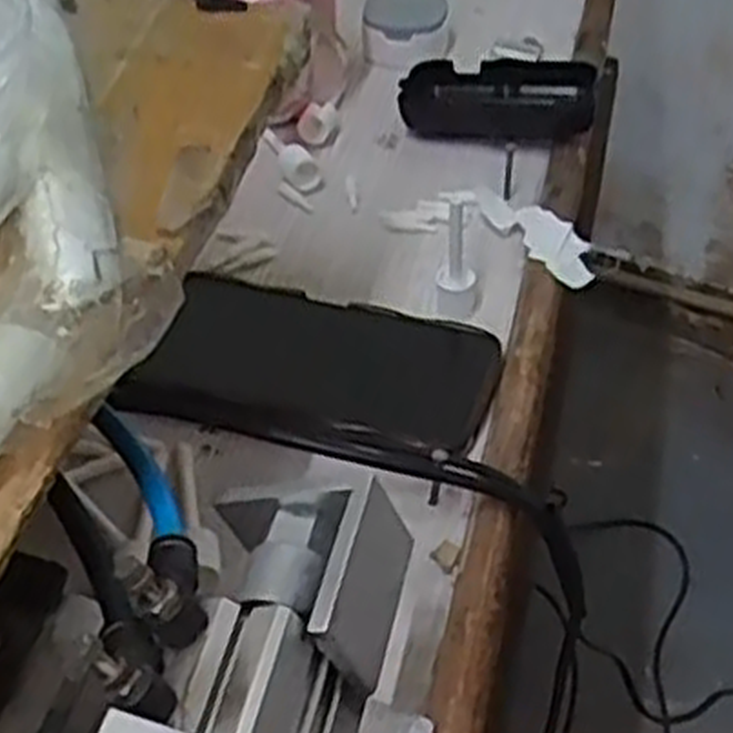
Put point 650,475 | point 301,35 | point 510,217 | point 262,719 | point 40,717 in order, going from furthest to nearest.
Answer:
point 650,475 → point 510,217 → point 301,35 → point 40,717 → point 262,719

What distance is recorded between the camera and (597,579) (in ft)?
4.487

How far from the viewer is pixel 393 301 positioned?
0.555 metres

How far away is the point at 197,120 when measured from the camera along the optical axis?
0.411 metres

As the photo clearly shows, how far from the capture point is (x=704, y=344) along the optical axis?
1680 mm

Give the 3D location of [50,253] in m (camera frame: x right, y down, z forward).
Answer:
(-0.093, -0.033, 0.344)

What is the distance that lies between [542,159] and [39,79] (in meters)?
0.349

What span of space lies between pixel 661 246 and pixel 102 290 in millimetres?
1379

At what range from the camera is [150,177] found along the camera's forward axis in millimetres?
387

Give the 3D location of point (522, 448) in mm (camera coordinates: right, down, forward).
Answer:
(68, 35, 481)

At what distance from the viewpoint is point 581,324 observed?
5.301ft

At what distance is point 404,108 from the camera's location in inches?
26.40

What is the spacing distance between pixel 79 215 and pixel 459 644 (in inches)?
7.87

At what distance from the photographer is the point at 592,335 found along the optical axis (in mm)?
1617

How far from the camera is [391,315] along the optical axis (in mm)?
550

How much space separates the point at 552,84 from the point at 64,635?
459mm

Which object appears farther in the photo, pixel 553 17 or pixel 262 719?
pixel 553 17

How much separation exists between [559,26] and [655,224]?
0.865m

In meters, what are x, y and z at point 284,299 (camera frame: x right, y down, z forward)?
(-0.040, -0.033, 0.567)

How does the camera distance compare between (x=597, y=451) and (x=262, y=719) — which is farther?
(x=597, y=451)

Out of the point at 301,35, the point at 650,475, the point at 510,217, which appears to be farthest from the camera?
the point at 650,475

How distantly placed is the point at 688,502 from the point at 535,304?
3.178 ft

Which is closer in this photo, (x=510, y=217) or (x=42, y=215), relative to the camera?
(x=42, y=215)
